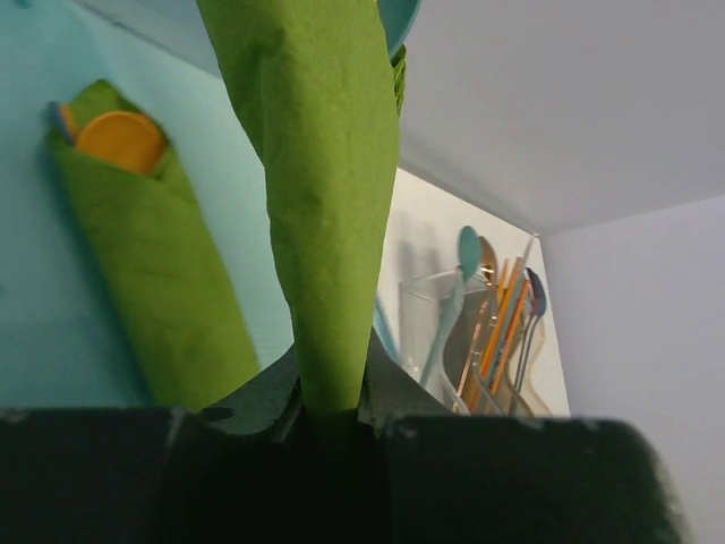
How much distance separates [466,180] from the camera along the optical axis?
57.6 cm

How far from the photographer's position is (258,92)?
76 millimetres

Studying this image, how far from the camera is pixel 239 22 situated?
0.07 metres

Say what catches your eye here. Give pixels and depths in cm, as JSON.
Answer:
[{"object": "napkin roll", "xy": [323, 203], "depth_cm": 7.3}]

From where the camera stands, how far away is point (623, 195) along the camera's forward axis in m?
0.70

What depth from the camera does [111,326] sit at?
8.12 inches

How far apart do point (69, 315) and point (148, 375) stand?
0.04 meters

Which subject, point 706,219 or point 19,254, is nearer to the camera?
point 19,254

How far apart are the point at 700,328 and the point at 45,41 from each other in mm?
960

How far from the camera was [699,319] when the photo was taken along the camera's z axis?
0.78m

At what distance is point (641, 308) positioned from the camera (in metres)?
0.83

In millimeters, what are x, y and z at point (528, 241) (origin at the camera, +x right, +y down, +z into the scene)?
(316, -66, 835)

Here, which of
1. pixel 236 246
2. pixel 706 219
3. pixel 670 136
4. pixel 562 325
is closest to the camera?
pixel 236 246

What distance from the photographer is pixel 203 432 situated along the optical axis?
0.111ft

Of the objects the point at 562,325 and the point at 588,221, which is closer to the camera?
the point at 588,221

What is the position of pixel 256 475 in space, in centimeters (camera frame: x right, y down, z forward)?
(-1.1, 2.2, 4.8)

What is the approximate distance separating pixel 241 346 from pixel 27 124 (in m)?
0.14

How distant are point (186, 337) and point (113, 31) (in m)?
0.17
